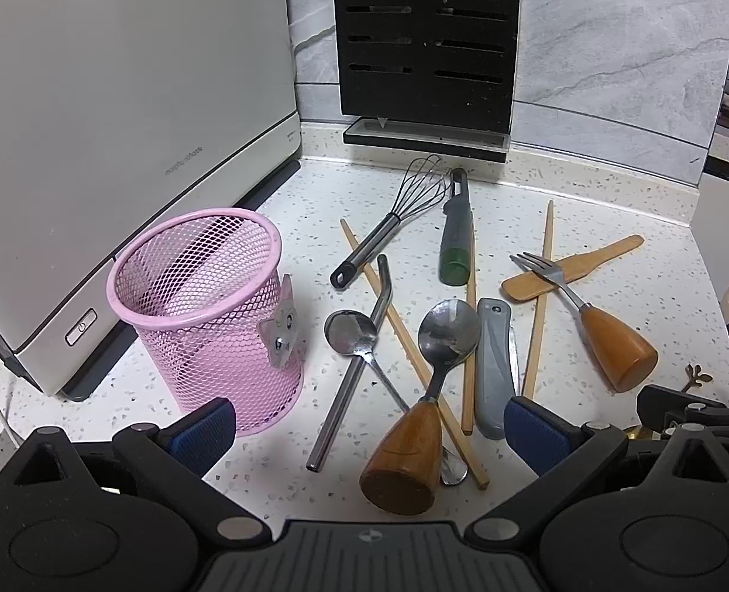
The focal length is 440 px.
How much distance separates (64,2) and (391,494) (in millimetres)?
307

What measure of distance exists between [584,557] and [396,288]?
27.5cm

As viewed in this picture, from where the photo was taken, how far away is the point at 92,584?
1.59 inches

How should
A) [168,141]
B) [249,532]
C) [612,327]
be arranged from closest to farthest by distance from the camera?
[249,532] → [612,327] → [168,141]

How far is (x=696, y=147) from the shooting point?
330mm

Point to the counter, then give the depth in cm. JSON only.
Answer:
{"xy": [619, 200], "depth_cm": 39.1}

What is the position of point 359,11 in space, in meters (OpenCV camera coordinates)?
(-0.005, -0.249, 0.326)

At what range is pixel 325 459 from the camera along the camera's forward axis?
0.723 feet

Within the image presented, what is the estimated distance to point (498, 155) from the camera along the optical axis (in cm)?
37.1

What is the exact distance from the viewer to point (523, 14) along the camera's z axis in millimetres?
323

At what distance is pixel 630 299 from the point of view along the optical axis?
0.297m

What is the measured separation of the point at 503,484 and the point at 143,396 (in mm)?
223

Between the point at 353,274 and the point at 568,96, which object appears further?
the point at 568,96

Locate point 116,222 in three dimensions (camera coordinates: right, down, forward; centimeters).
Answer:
(-16.6, -4.9, 25.6)

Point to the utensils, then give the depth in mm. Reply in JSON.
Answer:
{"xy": [450, 329], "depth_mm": 267}

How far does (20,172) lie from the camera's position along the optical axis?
172 mm

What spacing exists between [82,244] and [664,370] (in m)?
0.390

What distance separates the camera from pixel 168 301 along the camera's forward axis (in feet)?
0.747
